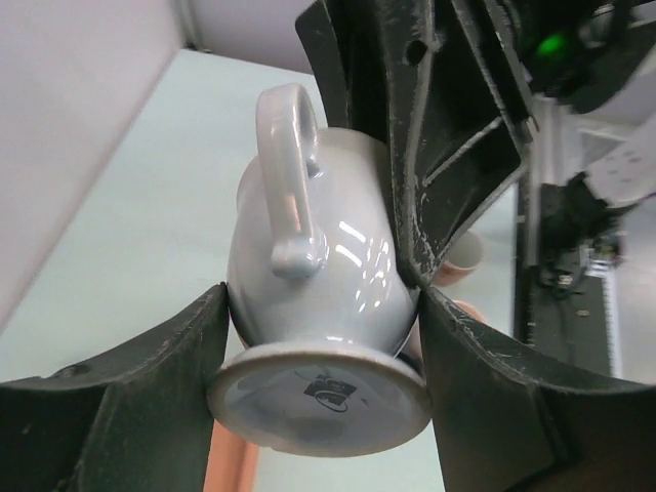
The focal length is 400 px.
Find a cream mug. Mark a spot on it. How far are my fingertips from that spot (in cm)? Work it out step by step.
Where the fingertips would meet: pixel (323, 294), depth ≈ 14.9 cm
Cream mug: pixel (324, 308), depth ≈ 10.4 cm
Forward = object depth − fingertip depth = 10.4 − 14.9 = -4.5 cm
Right of the fingertips ≈ 0.1 cm
Down from the fingertips ≈ -0.2 cm
Total distance = √(forward² + right² + down²) = √((-4.5)² + 0.1² + (-0.2)²) = 4.5 cm
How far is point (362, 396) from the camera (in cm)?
10.5
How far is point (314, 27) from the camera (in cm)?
16.4
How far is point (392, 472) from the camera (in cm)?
48.5
